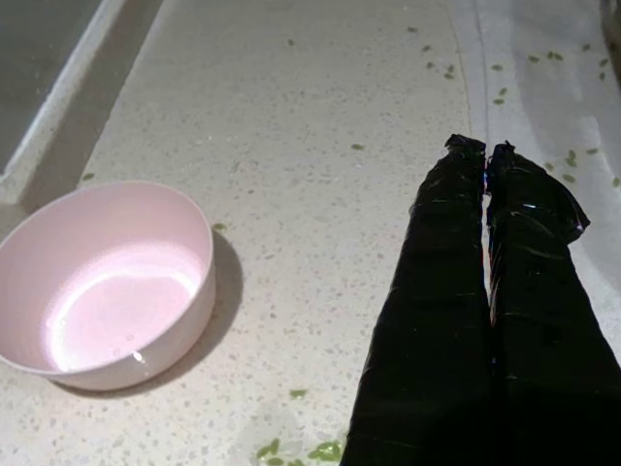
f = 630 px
**Question:** Give me the range from the camera to the surface at (563, 159). Tell me briefly.
**Answer:** That's 14.5 inches.

**Question:** Give a pixel on a pink bowl, and its distance along the optical axis in inches.
**Answer:** (97, 287), 14.5 inches

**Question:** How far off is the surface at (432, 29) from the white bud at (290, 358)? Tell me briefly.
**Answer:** There isn't a white bud in this view.

**Question:** What's the depth to the table at (301, 85)? Tell me briefly.
**Answer:** I'd estimate 17.1 inches.

**Question:** If I drew a straight line from the surface at (142, 333) to the surface at (545, 251), how long would it be? Tell me briefly.
**Answer:** Roughly 11.0 inches.

